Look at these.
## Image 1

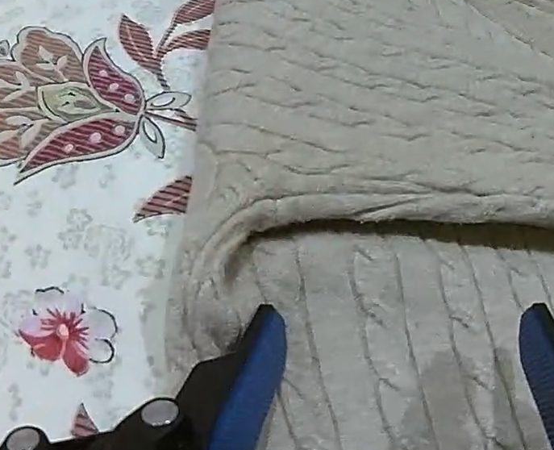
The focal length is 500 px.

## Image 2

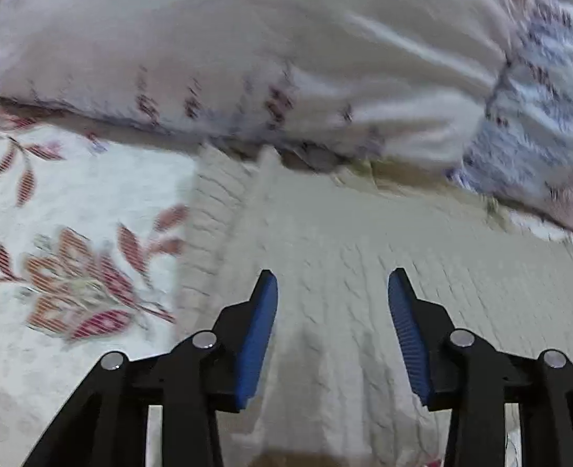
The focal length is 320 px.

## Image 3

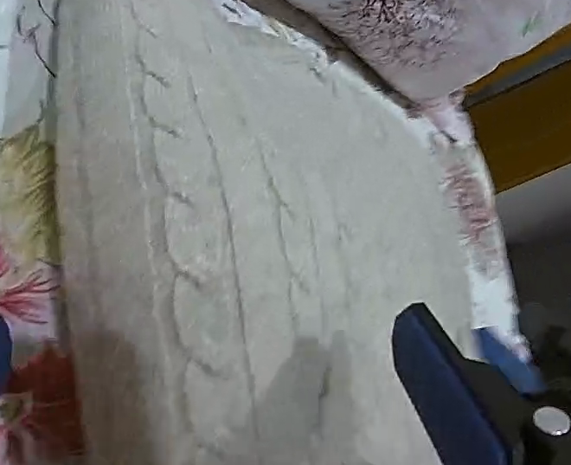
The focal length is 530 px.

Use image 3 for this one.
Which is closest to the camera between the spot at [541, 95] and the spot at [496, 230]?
Pretty sure it's the spot at [496, 230].
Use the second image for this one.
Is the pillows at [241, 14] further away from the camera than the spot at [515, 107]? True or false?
false
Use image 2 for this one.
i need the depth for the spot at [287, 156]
Close to 274 mm.
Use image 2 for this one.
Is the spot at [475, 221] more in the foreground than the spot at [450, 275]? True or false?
false
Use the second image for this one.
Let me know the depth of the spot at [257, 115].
Around 226 mm.
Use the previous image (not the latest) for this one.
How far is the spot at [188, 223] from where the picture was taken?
The spot at [188, 223] sits about 196 mm away.
